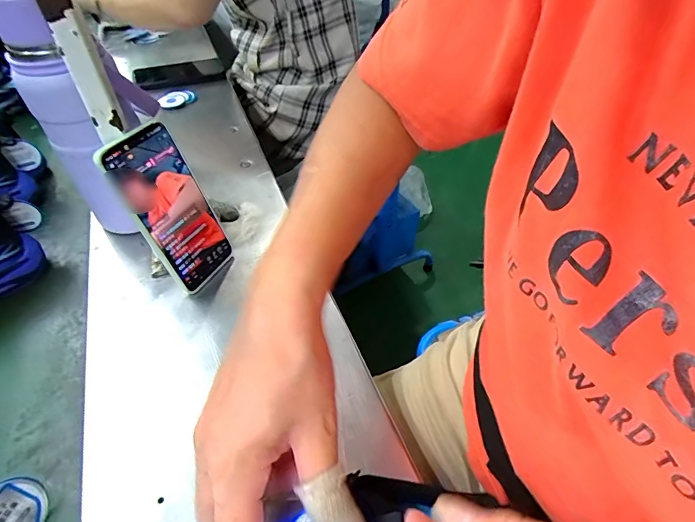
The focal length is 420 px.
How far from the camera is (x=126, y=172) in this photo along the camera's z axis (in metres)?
0.373

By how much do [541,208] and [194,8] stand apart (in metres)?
0.769

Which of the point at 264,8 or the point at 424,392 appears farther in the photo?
the point at 264,8

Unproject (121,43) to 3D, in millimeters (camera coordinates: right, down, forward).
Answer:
(-505, -486, 942)

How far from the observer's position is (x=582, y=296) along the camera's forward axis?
16.0 cm

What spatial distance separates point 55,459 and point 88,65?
1.061 feet

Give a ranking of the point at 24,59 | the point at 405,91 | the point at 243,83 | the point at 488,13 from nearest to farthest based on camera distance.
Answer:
the point at 488,13 → the point at 405,91 → the point at 24,59 → the point at 243,83

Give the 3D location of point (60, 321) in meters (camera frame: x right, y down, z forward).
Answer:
(-0.306, 0.065, 0.448)

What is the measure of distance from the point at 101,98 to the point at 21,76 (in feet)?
0.322

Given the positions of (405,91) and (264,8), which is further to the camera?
(264,8)

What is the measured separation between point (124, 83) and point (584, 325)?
0.439 m

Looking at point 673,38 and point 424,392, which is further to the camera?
point 424,392

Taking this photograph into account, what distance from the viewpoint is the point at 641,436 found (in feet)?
0.519

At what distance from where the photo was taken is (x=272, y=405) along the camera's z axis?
186mm

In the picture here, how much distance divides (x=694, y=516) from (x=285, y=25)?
34.41 inches

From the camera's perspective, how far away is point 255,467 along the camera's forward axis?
0.186 m

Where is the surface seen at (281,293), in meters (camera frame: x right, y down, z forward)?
(-0.032, 0.016, 0.207)

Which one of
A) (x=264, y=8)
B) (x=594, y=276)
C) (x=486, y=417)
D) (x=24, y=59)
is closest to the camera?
(x=594, y=276)

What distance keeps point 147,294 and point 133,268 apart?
5.0 cm

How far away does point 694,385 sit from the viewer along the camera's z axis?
13.2cm

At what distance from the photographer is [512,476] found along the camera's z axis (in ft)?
0.918

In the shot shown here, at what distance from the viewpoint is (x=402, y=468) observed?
0.364 m

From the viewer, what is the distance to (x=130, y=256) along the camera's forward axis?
1.625ft
